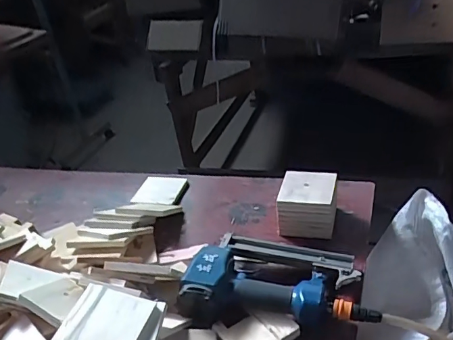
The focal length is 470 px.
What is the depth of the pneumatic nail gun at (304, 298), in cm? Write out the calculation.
Endpoints: (181, 313), (380, 313)
True size ≈ 28.8 cm
Size in the image = 380 - 181 = 199 px
Depth = focal length × true size / size in the image = 470 × 28.8 / 199 = 68.0 cm
